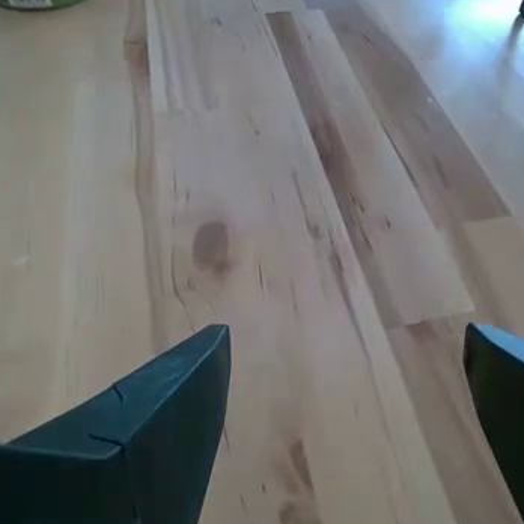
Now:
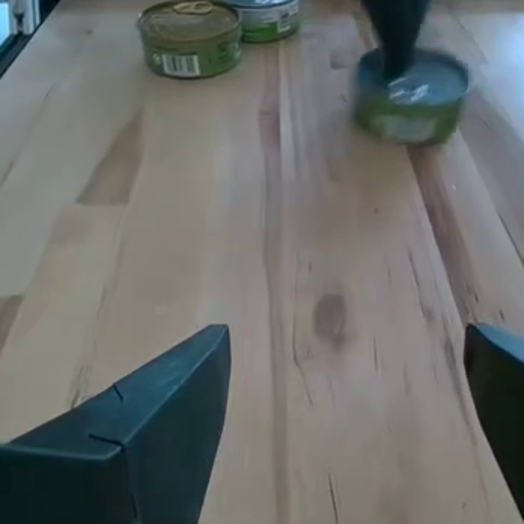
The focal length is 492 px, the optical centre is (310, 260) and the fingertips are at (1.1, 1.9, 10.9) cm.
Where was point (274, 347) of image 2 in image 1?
[152, 281]
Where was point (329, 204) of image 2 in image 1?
[207, 130]
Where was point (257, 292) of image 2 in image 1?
[130, 230]
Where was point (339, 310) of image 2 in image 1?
[221, 238]
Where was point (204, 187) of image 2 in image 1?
[63, 125]
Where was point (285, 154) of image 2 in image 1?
[155, 83]
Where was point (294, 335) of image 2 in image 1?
[173, 267]
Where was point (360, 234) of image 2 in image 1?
[241, 158]
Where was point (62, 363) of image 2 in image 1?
out of view
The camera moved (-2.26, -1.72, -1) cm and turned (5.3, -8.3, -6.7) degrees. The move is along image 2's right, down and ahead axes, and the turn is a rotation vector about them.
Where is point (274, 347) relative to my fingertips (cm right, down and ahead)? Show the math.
In image 1: (152, 281)
Lens distortion: small
Corrected for the turn = (152, 281) rotated by (-5.3, 8.3, 6.7) degrees = (223, 311)
Shift in x = 223 − 274 = -51 px
Pixels from centre = 223 − 310 = -87 px
Depth = (focal length × move right − pixels from centre × move ahead) / shift = (492 × (-2.26) − (-87) × (-1)) / (-51) = (-1111.92 − 87) / (-51) = -1198.92 / (-51) = 23.5 cm
Right of the camera = (x − centre x) × depth / focal length = (274 − 310) × 23.5 / 492 = -1.7 cm
Down from the camera = (y − centre y) × depth / focal length = (347 − 260) × 23.5 / 492 = 4.2 cm
Offset = (right, down, depth) − fingertips = (-1.7, 4.2, 23.5) − (1.1, 1.9, 10.9) = (-2.8, 2.3, 12.6) cm
Is that point where the fingertips would close? no
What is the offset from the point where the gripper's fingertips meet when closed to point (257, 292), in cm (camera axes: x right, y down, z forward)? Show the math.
In image 1: (130, 230)
Lens distortion: small
Corrected for the turn = (130, 230) rotated by (-5.3, 8.3, 6.7) degrees = (209, 260)
Shift in x = 209 − 257 = -48 px
Pixels from centre = 209 − 310 = -101 px
Depth = (focal length × move right − pixels from centre × move ahead) / shift = (492 × (-2.26) − (-101) × (-1)) / (-48) = (-1111.92 − 101) / (-48) = -1212.92 / (-48) = 25.3 cm
Right of the camera = (x − centre x) × depth / focal length = (257 − 310) × 25.3 / 492 = -2.7 cm
Down from the camera = (y − centre y) × depth / focal length = (292 − 260) × 25.3 / 492 = 1.6 cm
Offset = (right, down, depth) − fingertips = (-2.7, 1.6, 25.3) − (1.1, 1.9, 10.9) = (-3.8, -0.3, 14.4) cm
Is that point where the fingertips would close? no
